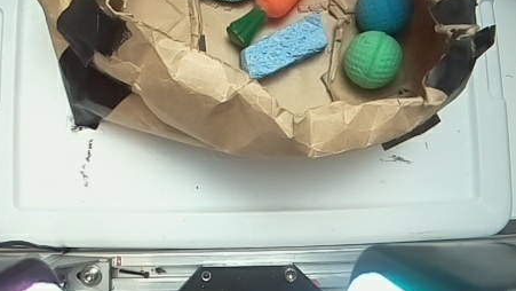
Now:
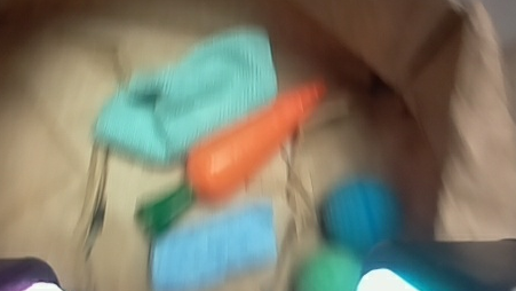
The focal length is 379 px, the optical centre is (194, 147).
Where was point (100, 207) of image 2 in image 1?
[201, 34]
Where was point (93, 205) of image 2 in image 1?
[197, 34]
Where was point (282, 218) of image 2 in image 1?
[328, 23]
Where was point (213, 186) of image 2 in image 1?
[277, 9]
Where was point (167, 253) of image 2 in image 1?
[253, 57]
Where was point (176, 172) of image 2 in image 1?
[249, 4]
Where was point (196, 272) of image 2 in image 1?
[274, 63]
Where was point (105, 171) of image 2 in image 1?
[200, 12]
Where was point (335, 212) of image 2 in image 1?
[366, 14]
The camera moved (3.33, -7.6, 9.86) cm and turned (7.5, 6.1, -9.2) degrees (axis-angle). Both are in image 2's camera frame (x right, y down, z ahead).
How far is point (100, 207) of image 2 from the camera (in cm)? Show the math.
Match in image 1: (201, 34)
Lens distortion: small
Corrected for the turn = (201, 34) rotated by (-7.5, -6.1, 9.2) degrees = (175, 85)
Disparity in y = 85 - 207 = -122 px
Pixels from centre = 85 - 147 = -62 px
Depth = (focal length * move down - pixels from centre * move ahead) / disparity = (379 * (-7.6) - (-62) * 9.86) / (-122) = (-2880.4 - (-611.32)) / (-122) = -2269.08 / (-122) = 18.6 cm
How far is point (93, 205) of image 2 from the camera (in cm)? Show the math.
Match in image 1: (197, 34)
Lens distortion: small
Corrected for the turn = (197, 34) rotated by (-7.5, -6.1, 9.2) degrees = (171, 85)
Disparity in y = 85 - 205 = -120 px
Pixels from centre = 85 - 147 = -62 px
Depth = (focal length * move down - pixels from centre * move ahead) / disparity = (379 * (-7.6) - (-62) * 9.86) / (-120) = (-2880.4 - (-611.32)) / (-120) = -2269.08 / (-120) = 18.9 cm
